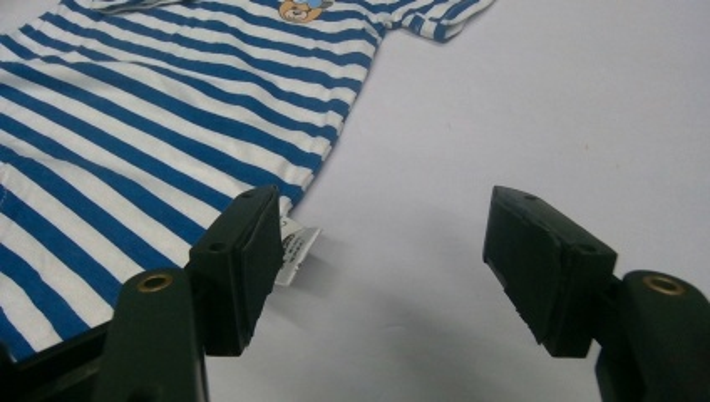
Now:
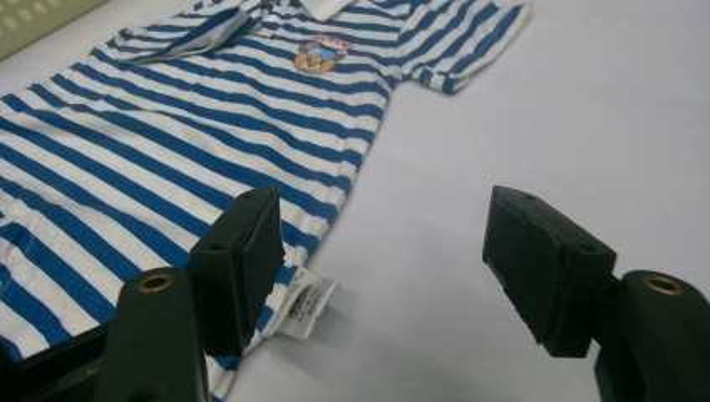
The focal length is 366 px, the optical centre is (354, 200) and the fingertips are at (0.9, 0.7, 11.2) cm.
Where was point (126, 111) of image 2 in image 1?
[101, 62]
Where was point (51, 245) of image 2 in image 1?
[25, 198]
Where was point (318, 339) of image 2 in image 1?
[300, 286]
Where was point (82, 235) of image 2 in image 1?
[58, 188]
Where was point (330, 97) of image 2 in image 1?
[316, 47]
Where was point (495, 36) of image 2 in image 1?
out of view
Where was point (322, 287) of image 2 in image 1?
[305, 235]
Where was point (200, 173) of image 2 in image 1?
[180, 125]
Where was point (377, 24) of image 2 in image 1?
out of view
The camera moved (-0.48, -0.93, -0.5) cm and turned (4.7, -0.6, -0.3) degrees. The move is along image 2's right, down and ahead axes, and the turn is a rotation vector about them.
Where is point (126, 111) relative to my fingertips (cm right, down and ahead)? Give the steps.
Same point in image 1: (101, 62)
Lens distortion: small
Corrected for the turn = (101, 62) rotated by (-4.7, 0.6, 0.3) degrees = (114, 95)
Disparity in y = 95 − 111 = -16 px
Pixels from centre = 95 − 200 = -105 px
Depth = (focal length × move down − pixels from centre × move ahead) ÷ disparity = (366 × (-0.93) − (-105) × (-0.5)) ÷ (-16) = (-340.38 − 52.5) ÷ (-16) = -392.88 ÷ (-16) = 24.6 cm
Right of the camera ≈ -15.5 cm
Down from the camera ≈ -6.1 cm
From the fingertips = (right, down, depth) − fingertips = (-15.5, -6.1, 24.6) − (0.9, 0.7, 11.2) = (-16.4, -6.8, 13.4) cm
Between the fingers? no
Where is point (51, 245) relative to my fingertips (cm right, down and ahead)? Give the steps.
Same point in image 1: (25, 198)
Lens distortion: small
Corrected for the turn = (25, 198) rotated by (-4.7, 0.6, 0.3) degrees = (31, 226)
Disparity in x = 31 − 51 = -20 px
Pixels from centre = 31 − 354 = -323 px
Depth = (focal length × move right − pixels from centre × move ahead) ÷ disparity = (366 × (-0.48) − (-323) × (-0.5)) ÷ (-20) = (-175.68 − 161.5) ÷ (-20) = -337.18 ÷ (-20) = 16.9 cm
Right of the camera ≈ -14.2 cm
Down from the camera ≈ 2.1 cm
From the fingertips = (right, down, depth) − fingertips = (-14.2, 2.1, 16.9) − (0.9, 0.7, 11.2) = (-15.1, 1.4, 5.7) cm
Between the fingers? no
